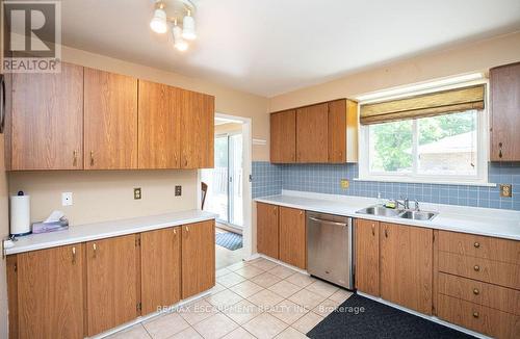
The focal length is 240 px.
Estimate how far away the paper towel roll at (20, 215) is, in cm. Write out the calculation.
Endpoints: (21, 195), (20, 235)
True span ≈ 31.0 cm
Apparent span = √((21 − 20)² + (235 − 195)²) = 40 px
Depth = focal length × true span / apparent span = 240 × 31.0 / 40 = 186.0 cm
